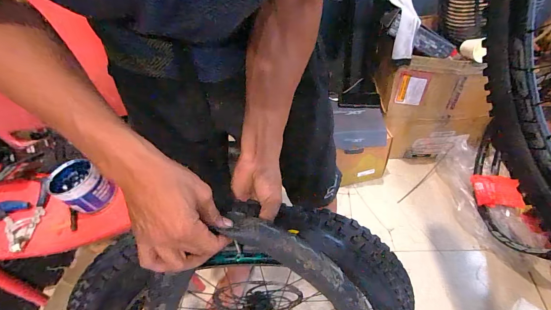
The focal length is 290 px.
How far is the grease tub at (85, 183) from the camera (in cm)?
68.4
